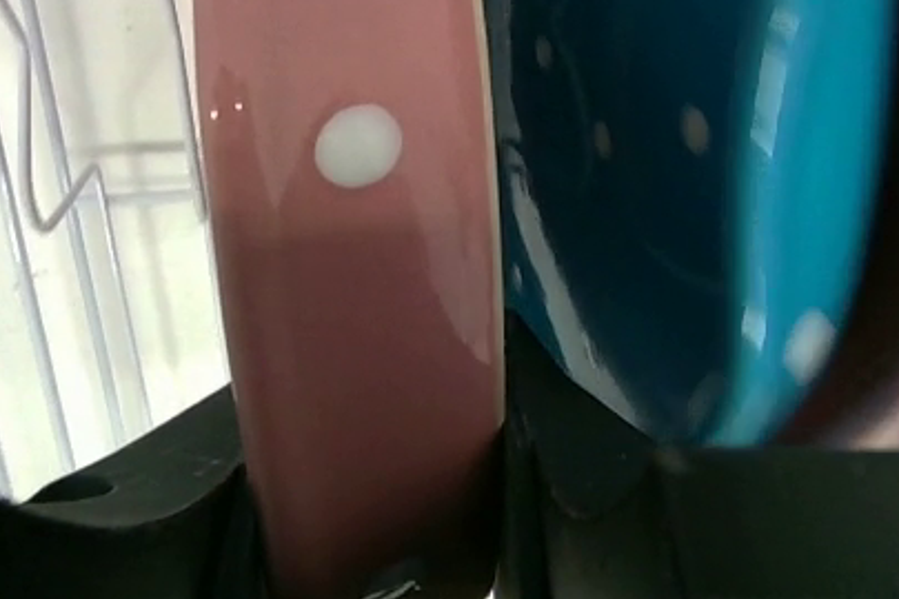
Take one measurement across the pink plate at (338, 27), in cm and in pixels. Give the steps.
True size: about 2.7 cm
Edge pixels: (205, 161), (491, 137)
Size in the image = sqrt((491 - 205)^2 + (161 - 137)^2) = 287 px
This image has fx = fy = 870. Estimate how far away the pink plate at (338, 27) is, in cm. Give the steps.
Distance = focal length * true size / size in the image = 870 * 2.7 / 287 = 8.2 cm
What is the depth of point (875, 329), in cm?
9.9
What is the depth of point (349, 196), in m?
0.079
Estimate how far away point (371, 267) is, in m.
0.081
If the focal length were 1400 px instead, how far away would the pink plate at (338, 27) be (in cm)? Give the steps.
Distance = focal length * true size / size in the image = 1400 * 2.7 / 287 = 13.2 cm
